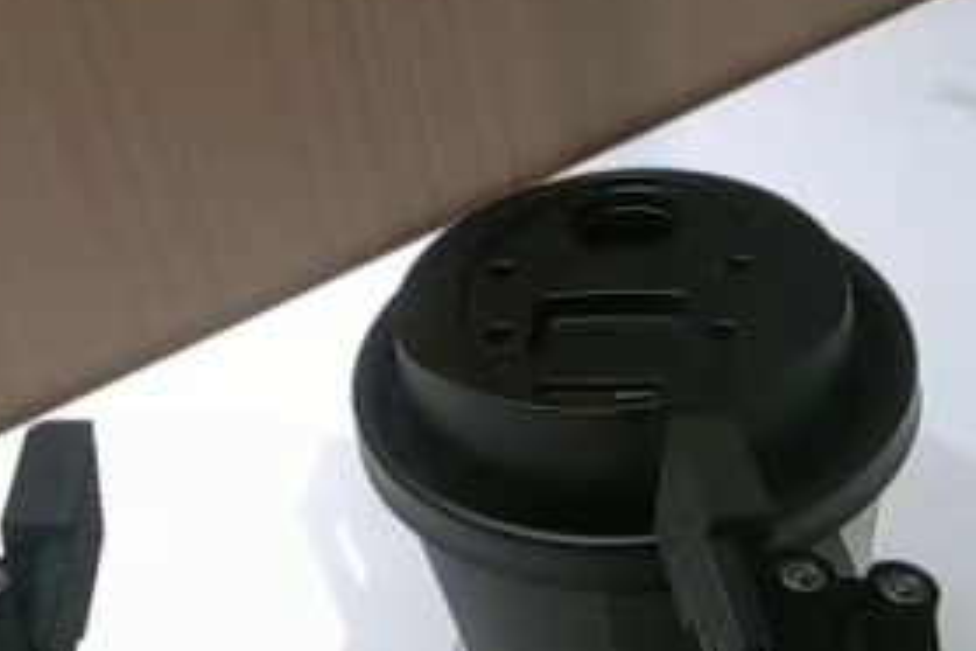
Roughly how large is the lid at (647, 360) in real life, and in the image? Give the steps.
Real size: about 8.2 cm
Edges: (357, 370), (909, 351)
Size in the image = sqrt((909 - 357)^2 + (370 - 351)^2) = 552 px
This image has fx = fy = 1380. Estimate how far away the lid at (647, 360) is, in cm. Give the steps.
Distance from the camera = focal length * real size / size in the image = 1380 * 8.2 / 552 = 20.5 cm
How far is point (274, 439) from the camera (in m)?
0.37
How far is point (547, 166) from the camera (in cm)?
45.7
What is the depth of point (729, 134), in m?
0.44
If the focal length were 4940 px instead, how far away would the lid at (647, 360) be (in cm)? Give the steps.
Distance from the camera = focal length * real size / size in the image = 4940 * 8.2 / 552 = 73.4 cm
